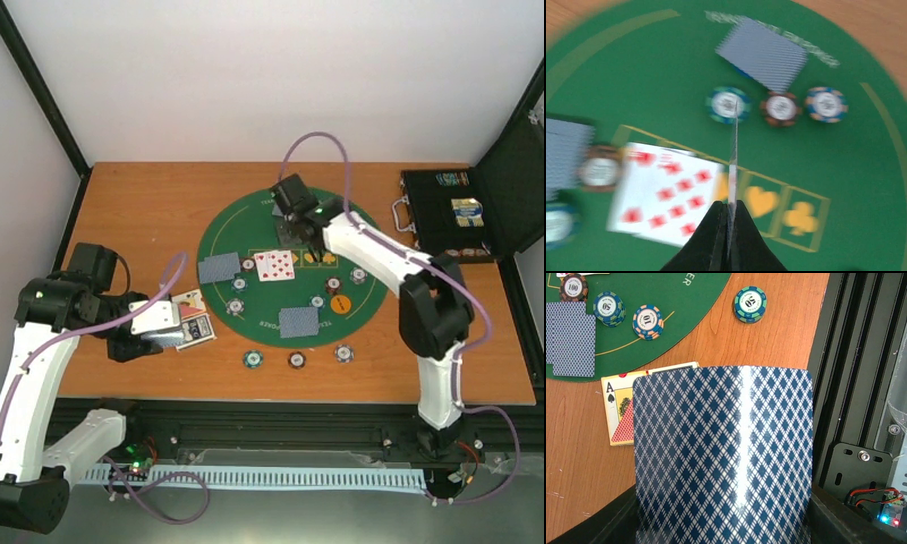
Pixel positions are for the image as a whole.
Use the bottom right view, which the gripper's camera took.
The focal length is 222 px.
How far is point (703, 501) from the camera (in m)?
0.06
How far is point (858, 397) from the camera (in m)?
0.28
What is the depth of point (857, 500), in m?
0.27
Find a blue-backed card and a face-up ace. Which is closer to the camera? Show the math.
Blue-backed card: pixel (723, 453), depth: about 5.9 cm
Face-up ace: pixel (616, 408), depth: about 28.9 cm
Compare the depths: 5.9 < 28.9
Closer to the camera: blue-backed card
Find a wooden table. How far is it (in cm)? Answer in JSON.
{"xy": [579, 470], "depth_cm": 31.9}
